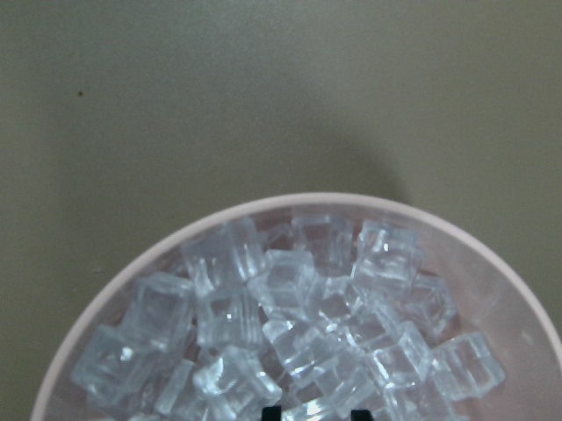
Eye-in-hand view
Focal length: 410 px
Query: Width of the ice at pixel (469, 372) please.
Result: 2.8 centimeters
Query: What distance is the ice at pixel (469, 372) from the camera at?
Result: Its depth is about 18.6 centimeters.
